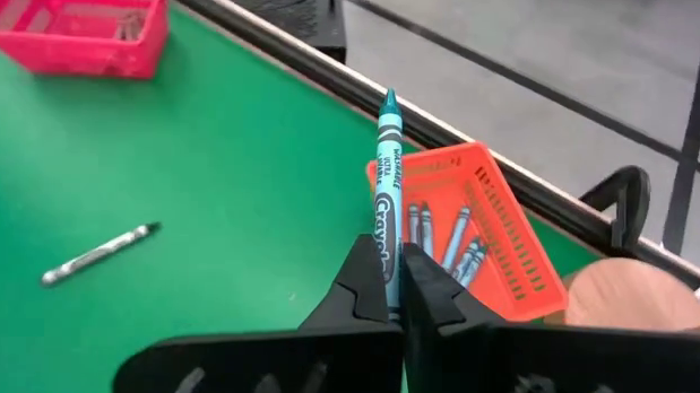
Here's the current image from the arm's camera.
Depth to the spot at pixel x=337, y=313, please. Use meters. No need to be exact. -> About 0.07 meters
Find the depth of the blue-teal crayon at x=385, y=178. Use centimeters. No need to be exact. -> About 11 centimeters
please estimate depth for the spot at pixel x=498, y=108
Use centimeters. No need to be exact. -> About 152 centimeters
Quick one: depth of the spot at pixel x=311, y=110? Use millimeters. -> About 427 millimeters
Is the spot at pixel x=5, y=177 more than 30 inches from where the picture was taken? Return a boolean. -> False
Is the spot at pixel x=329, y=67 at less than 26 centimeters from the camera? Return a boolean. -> False
